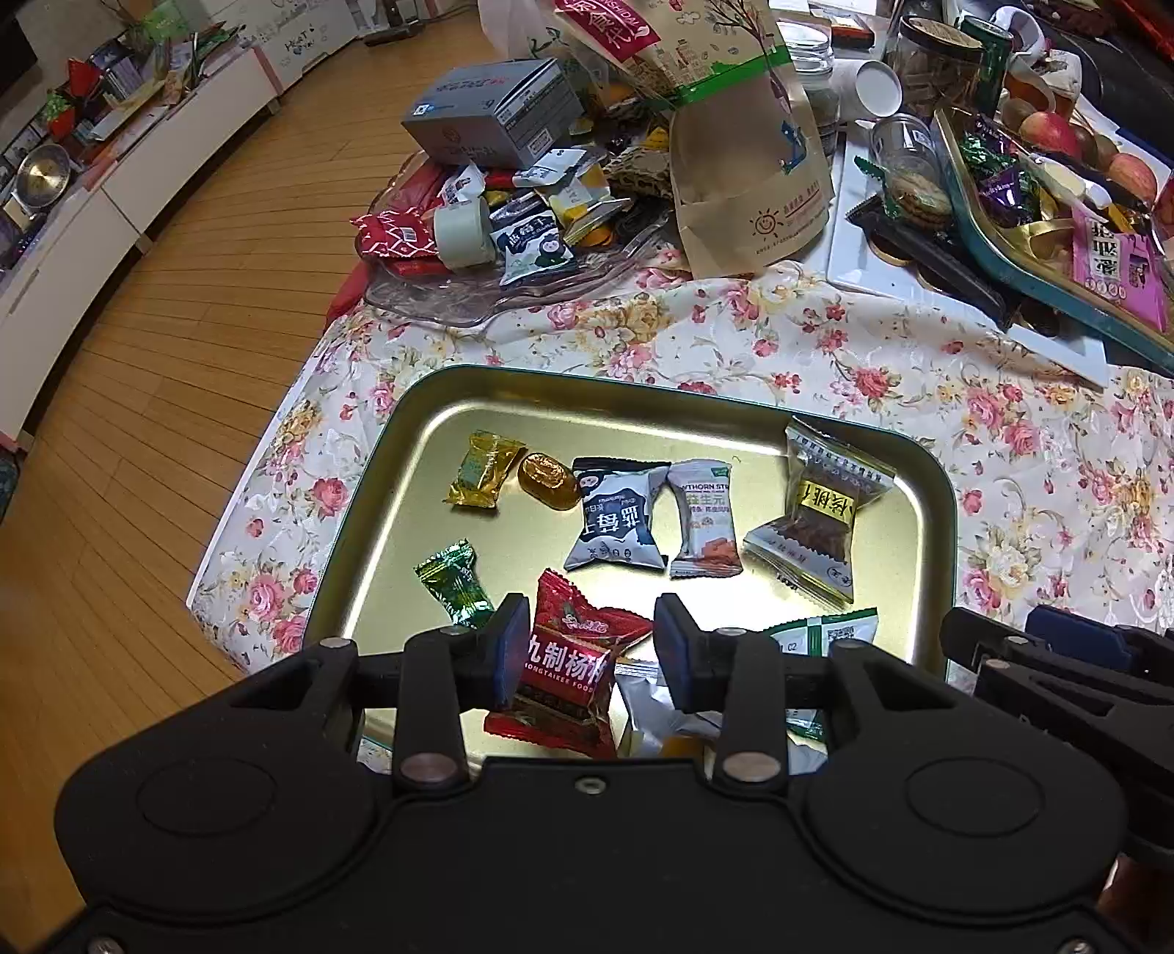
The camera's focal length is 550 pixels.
**Question:** In a y-up frame laid over the photo, is the y component of the offset vector from the gold-wrapped candy @ <491, 455> toward the red snack packet @ <577, 641> positive or negative?
**Answer:** negative

**Question:** Suppose I mirror this picture across its vertical axis. Would the gold tin tray @ <373, 601> then appear on the right or left?
**Answer:** right

